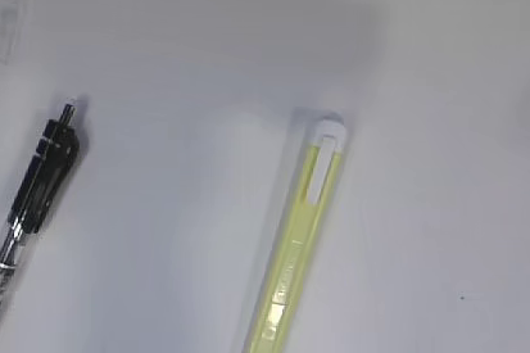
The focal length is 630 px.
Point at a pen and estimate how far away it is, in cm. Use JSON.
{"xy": [58, 149], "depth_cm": 26.8}
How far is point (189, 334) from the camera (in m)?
0.29
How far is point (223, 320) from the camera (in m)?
0.29
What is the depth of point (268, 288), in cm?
28.3
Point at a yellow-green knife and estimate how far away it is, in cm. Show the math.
Pixel: (300, 226)
Edges: (275, 250), (309, 260)
Apparent size = sqrt((309 - 275)^2 + (260 - 250)^2) = 35 px
Real size ≈ 1.6 cm
Depth = focal length * real size / apparent size = 630 * 1.6 / 35 = 28.8 cm
